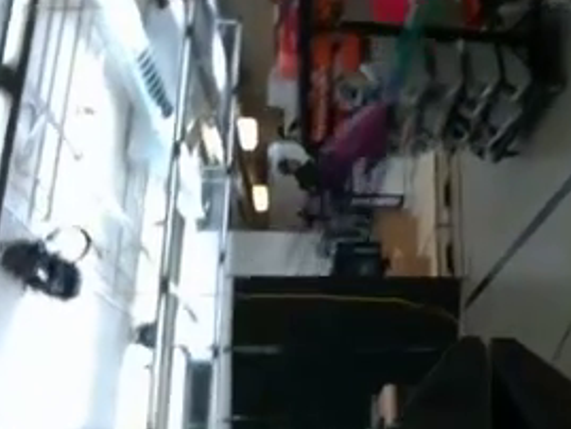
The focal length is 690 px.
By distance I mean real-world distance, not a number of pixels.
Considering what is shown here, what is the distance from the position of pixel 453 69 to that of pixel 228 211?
6.499 feet

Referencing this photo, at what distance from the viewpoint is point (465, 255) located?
198.71 inches

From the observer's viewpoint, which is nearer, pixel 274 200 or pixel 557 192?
pixel 557 192

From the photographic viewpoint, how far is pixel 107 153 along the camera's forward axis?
15.434 ft

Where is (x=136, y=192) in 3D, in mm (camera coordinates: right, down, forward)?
(-918, -134, 4701)

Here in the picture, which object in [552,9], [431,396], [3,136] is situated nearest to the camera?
[431,396]

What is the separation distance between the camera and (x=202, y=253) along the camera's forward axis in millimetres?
4727

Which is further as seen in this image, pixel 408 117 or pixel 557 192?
pixel 408 117

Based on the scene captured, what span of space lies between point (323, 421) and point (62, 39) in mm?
2907

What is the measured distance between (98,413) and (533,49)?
3.409 metres

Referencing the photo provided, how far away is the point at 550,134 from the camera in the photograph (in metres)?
3.299

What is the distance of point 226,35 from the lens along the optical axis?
15.920 ft

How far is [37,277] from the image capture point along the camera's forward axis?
4.263 metres

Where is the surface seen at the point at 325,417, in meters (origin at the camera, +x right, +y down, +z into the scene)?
(0.266, 1.318, 4.442)

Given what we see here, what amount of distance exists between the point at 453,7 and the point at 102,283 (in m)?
2.716

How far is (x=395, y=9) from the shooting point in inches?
113.64

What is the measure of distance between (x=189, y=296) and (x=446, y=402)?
15.291ft

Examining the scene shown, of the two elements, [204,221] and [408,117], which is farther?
[204,221]

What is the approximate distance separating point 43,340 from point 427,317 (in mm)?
2394

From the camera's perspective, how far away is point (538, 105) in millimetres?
3444

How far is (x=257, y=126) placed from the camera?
475.7 centimetres

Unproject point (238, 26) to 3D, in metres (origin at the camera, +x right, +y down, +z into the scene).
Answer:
(-0.284, -1.255, 4.856)

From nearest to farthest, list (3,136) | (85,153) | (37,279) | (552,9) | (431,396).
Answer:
(431,396) → (3,136) → (552,9) → (37,279) → (85,153)
